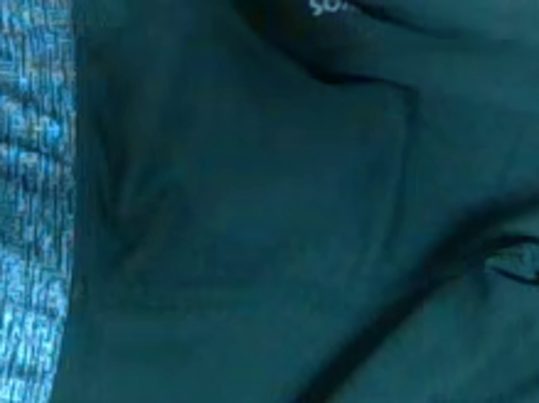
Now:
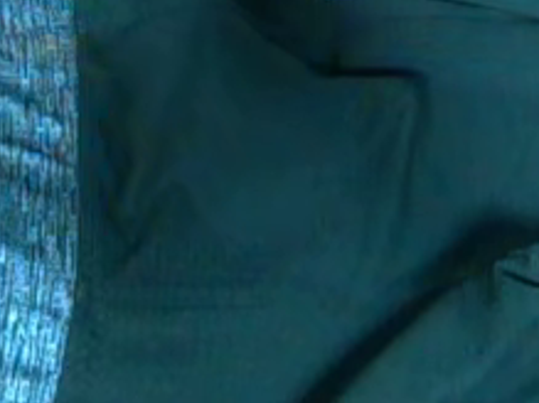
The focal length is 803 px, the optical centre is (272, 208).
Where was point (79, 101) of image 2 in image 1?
[77, 101]
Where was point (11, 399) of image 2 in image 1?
[6, 398]
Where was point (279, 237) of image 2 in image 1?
[276, 236]
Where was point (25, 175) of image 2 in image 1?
[23, 174]
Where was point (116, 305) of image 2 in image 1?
[113, 304]
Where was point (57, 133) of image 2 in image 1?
[55, 132]
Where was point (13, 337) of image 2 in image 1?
[9, 337]
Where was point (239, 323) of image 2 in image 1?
[236, 322]
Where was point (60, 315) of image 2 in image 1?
[55, 315]
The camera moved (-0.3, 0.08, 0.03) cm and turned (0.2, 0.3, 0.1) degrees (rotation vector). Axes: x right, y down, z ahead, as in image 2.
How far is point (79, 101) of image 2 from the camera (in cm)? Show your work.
Same point in image 1: (77, 101)
Lens distortion: small
With the camera's turn undone = (77, 101) rotated by (-0.2, -0.3, -0.1) degrees = (72, 104)
Shift in x = 72 - 79 = -7 px, too small to triangulate
Depth by eye ~ 29.5 cm
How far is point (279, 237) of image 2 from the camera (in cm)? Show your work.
Same point in image 1: (276, 236)
Lens distortion: small
With the camera's turn undone = (276, 236) rotated by (-0.2, -0.3, -0.1) degrees = (272, 239)
Shift in x = 272 - 279 = -7 px, too small to triangulate
Depth by eye ~ 30.7 cm
